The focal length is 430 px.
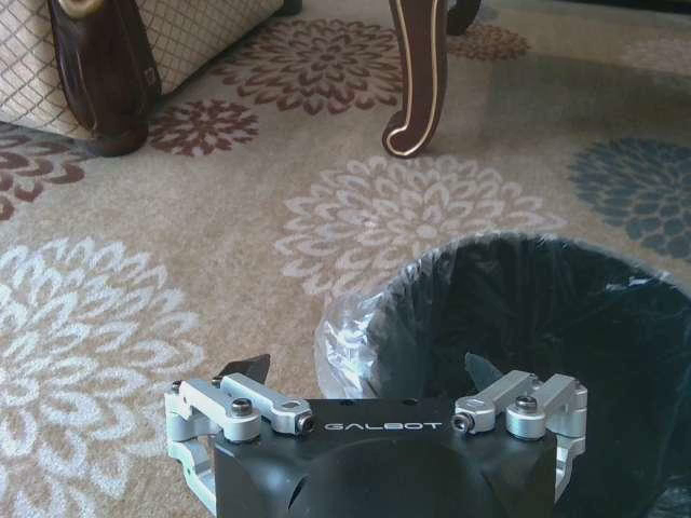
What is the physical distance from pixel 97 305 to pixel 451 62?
3.334 feet

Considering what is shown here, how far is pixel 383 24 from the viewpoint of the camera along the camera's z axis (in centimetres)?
129.5

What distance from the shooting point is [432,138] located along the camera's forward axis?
855 mm

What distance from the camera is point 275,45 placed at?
3.774 feet

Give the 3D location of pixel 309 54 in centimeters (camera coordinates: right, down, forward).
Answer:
(-10.2, -55.8, 112.0)

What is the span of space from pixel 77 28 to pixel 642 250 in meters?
0.91

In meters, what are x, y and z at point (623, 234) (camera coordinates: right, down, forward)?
(0.442, -0.049, 0.678)

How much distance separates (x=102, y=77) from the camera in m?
0.67

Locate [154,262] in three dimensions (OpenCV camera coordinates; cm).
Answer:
(-27.4, -0.3, 60.3)

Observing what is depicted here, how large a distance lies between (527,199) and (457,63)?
566 mm

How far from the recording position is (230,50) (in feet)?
3.66

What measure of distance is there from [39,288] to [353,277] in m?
0.42

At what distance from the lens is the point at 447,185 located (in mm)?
753

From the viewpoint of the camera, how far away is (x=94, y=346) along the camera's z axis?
1.665ft

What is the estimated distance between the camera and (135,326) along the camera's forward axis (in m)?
0.53

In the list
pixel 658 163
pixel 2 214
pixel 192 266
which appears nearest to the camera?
pixel 192 266

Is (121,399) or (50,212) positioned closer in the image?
(121,399)

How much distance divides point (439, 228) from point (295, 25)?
93.2 centimetres

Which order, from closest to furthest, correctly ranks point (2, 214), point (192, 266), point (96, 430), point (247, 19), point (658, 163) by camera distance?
point (96, 430), point (192, 266), point (2, 214), point (658, 163), point (247, 19)

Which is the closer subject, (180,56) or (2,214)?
(2,214)

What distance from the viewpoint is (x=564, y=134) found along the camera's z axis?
0.89m

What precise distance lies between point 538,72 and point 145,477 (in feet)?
3.94
